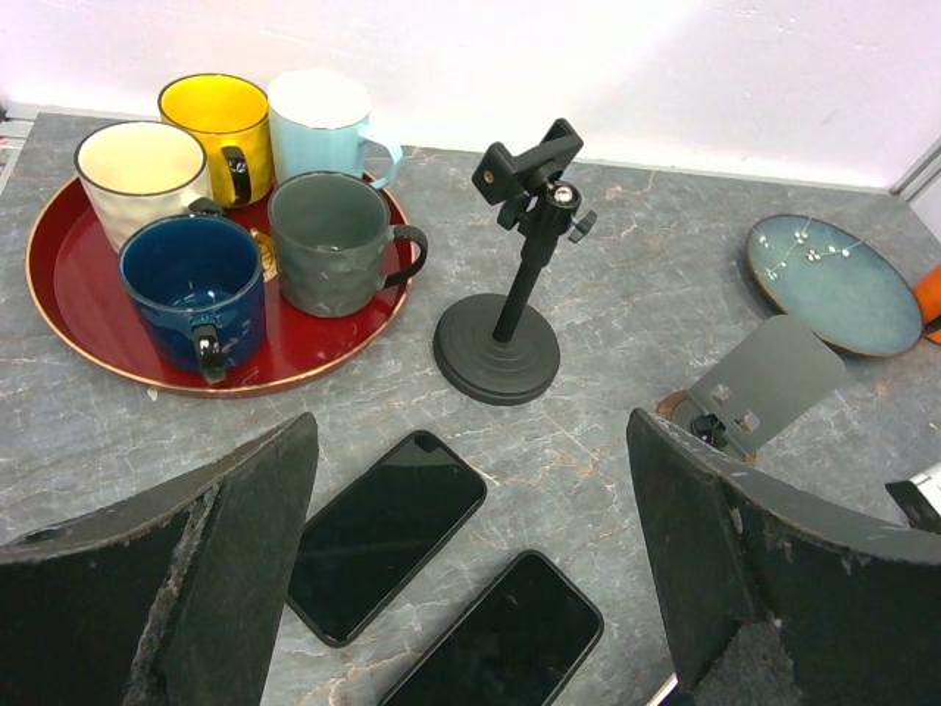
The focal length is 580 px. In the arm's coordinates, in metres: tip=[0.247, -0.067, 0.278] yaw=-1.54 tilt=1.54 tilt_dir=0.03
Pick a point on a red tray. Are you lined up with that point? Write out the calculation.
Red tray: at (74, 280)
Going straight down, the gripper lands at: (385, 643)
Offset right in the picture ≈ -0.273 m
Offset up in the picture ≈ 0.250 m
Picture right, in the arm's axes = (cos(yaw), sin(yaw)) = (cos(-1.54), sin(-1.54)) = (0.031, -1.000)
Picture up, in the arm's axes = (-sin(yaw), cos(yaw)) = (1.000, 0.031)
Move = offset right × picture right + offset up × picture up = -0.273 × (0.031, -1.000) + 0.250 × (1.000, 0.031) = (0.242, 0.281) m
New position = tip + move = (0.247, -0.067) + (0.242, 0.281) = (0.489, 0.214) m
Length of the move = √(0.242² + 0.281²) = 0.371 m
Lined up (within 0.02 m)? 0.371 ≥ 0.02, so no
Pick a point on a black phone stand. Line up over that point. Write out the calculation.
Black phone stand: at (494, 344)
Going straight down, the gripper lands at: (385, 643)
Offset right in the picture ≈ 0.067 m
Offset up in the picture ≈ 0.229 m
Picture right, in the arm's axes = (cos(yaw), sin(yaw)) = (cos(-1.54), sin(-1.54)) = (0.031, -1.000)
Picture up, in the arm's axes = (-sin(yaw), cos(yaw)) = (1.000, 0.031)
Move = offset right × picture right + offset up × picture up = 0.067 × (0.031, -1.000) + 0.229 × (1.000, 0.031) = (0.231, -0.060) m
New position = tip + move = (0.247, -0.067) + (0.231, -0.060) = (0.478, -0.127) m
Length of the move = √(0.231² + (-0.060)²) = 0.239 m
Lined up already (within 0.02 m)? 0.239 ≥ 0.02, so no
